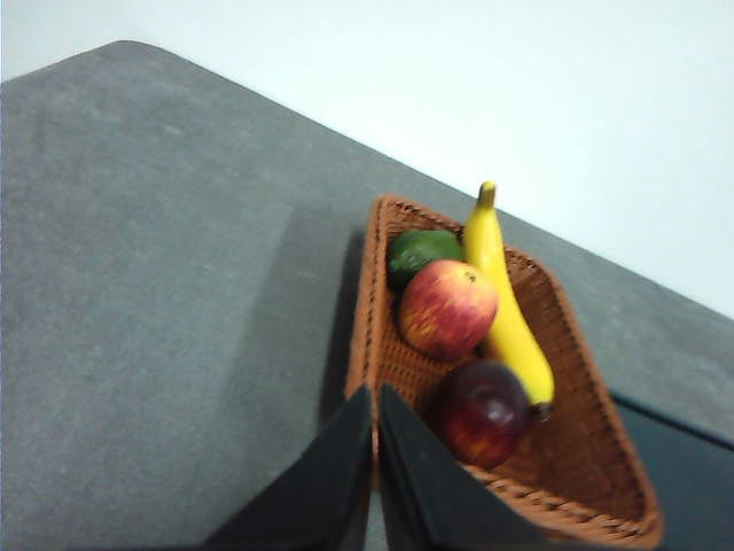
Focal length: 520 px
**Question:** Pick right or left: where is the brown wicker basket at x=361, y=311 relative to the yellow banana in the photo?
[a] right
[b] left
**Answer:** b

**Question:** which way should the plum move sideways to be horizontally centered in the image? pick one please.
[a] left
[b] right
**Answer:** a

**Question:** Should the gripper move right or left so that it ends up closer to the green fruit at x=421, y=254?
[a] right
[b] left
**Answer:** a

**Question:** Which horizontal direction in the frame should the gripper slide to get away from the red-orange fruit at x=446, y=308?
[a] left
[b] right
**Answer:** a

